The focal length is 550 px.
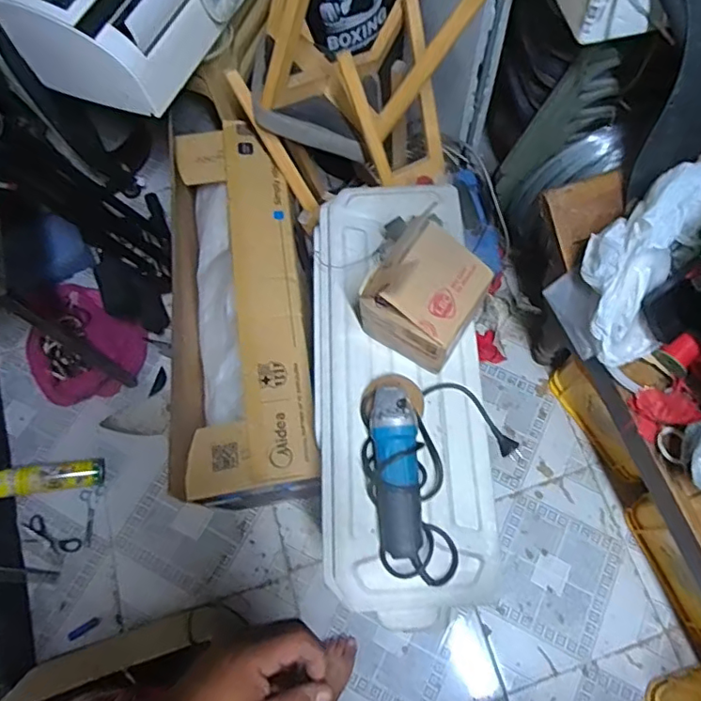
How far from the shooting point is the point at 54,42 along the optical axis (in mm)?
1032

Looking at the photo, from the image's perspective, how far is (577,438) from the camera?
140.9 cm

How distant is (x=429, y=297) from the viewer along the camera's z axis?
0.802m

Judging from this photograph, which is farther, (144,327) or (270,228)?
(144,327)

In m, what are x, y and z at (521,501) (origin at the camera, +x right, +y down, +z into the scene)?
(0.432, 0.380, 1.363)

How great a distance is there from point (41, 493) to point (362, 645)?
0.819m

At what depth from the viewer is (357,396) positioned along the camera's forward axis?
93.5 cm

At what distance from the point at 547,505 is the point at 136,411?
108.5 centimetres

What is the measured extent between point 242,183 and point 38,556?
987 millimetres

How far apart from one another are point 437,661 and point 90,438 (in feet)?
3.323

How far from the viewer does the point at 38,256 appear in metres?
1.571

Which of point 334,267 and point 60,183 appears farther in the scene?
point 60,183

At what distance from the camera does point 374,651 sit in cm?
126.6

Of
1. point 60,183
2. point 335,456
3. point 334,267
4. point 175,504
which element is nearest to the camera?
point 335,456

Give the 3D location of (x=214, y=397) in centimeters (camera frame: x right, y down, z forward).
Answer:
(-29.1, 9.9, 121.7)

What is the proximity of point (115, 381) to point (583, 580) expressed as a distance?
1.283 m

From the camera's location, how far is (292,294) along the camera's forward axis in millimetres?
1188

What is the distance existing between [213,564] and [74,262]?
0.964 meters

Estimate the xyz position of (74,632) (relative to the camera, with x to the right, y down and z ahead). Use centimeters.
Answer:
(-60.9, 62.6, 129.3)

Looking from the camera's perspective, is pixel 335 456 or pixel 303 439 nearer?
pixel 335 456

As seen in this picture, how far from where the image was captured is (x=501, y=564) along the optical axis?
1325 mm

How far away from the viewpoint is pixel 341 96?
1238 mm

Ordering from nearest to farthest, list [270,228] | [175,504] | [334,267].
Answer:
[334,267]
[270,228]
[175,504]
